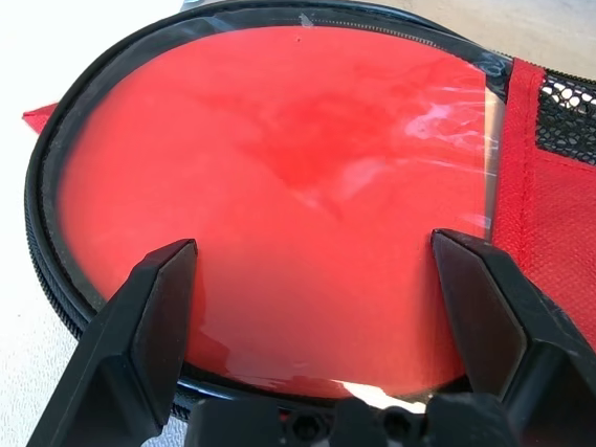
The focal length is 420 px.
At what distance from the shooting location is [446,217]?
132 millimetres

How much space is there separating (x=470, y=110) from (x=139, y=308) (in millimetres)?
135

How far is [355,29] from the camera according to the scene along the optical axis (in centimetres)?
18.5

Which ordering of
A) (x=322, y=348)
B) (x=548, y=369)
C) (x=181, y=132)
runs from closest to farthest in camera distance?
1. (x=548, y=369)
2. (x=322, y=348)
3. (x=181, y=132)

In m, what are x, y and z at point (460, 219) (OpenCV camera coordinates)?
(0.051, -0.001, 0.131)

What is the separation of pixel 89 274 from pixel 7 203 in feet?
0.21

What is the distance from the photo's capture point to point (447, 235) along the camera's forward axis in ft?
0.38

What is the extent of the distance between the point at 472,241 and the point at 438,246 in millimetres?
12

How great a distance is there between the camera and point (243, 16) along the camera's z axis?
190 mm

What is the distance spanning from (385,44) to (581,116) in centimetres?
8.0

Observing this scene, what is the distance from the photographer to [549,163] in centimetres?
14.2

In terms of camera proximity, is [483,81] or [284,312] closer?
[284,312]

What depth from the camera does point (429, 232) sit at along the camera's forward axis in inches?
5.08

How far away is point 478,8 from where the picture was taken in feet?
0.75

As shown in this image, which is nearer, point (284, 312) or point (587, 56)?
point (284, 312)

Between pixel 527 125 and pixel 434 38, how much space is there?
5.7cm

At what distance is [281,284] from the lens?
121 mm

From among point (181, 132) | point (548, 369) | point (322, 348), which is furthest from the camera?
point (181, 132)

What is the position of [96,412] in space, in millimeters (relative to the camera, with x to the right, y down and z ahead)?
(-34, 32, 68)

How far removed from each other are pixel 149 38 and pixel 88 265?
112mm

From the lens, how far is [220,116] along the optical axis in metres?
0.16

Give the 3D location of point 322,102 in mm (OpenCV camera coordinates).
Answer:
(9, -47, 161)

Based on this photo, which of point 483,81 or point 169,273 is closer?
point 169,273
